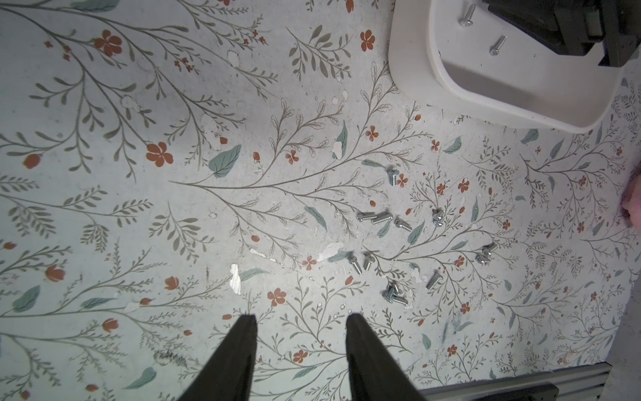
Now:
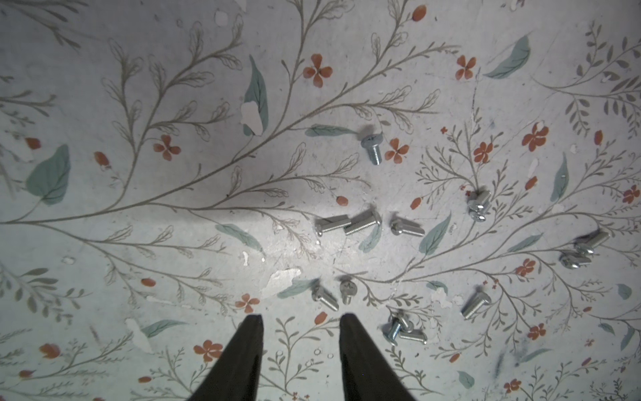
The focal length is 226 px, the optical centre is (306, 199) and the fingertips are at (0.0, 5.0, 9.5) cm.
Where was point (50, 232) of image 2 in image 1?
[210, 194]
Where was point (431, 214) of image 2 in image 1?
[415, 219]
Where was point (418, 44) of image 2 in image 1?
[416, 131]
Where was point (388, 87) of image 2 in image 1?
[401, 147]
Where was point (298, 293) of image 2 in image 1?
[339, 259]
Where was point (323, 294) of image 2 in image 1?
[354, 262]
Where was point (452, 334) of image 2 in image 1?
[420, 303]
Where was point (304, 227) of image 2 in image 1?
[351, 216]
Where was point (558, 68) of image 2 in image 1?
[472, 154]
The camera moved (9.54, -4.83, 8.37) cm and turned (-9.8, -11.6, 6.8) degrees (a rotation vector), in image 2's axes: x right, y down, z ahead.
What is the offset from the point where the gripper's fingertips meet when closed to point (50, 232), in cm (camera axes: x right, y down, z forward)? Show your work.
Same point in image 1: (210, 194)
Lens distortion: small
Without the rotation = (210, 194) rotated by (9.8, 11.6, -6.8) degrees = (257, 165)
Parallax in x = 257 - 50 = 207 px
Pixels from centre = 257 - 306 = -49 px
Depth = (focal length · move right - pixels from centre · move ahead) / parallax = (226 · 9.54 - (-49) · 8.37) / 207 = (2156.04 - (-410.13)) / 207 = 2566.17 / 207 = 12.4 cm
Right of the camera = (x - centre x) · depth / focal length = (50 - 306) · 12.4 / 226 = -14.0 cm
Down from the camera = (y - centre y) · depth / focal length = (232 - 199) · 12.4 / 226 = 1.8 cm
Offset = (right, down, depth) - fingertips = (-14.0, 1.8, 12.4) - (0.0, 5.0, 9.5) = (-14.0, -3.2, 2.9) cm
Between the fingers? no
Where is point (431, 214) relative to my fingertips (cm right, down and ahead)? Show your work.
Same point in image 1: (415, 219)
Lens distortion: small
Without the rotation = (415, 219) rotated by (9.8, 11.6, -6.8) degrees = (479, 162)
Parallax in y = 162 - 214 = -52 px
Pixels from centre = 162 - 199 = -37 px
Depth = (focal length · move down - pixels from centre · move ahead) / parallax = (226 · (-4.83) - (-37) · 8.37) / (-52) = (-1091.58 - (-309.69)) / (-52) = -781.89 / (-52) = 15.0 cm
Right of the camera = (x - centre x) · depth / focal length = (431 - 306) · 15.0 / 226 = 8.3 cm
Down from the camera = (y - centre y) · depth / focal length = (214 - 199) · 15.0 / 226 = 1.0 cm
Offset = (right, down, depth) - fingertips = (8.3, 1.0, 15.0) - (0.0, 5.0, 9.5) = (8.3, -4.0, 5.5) cm
Between the fingers? no
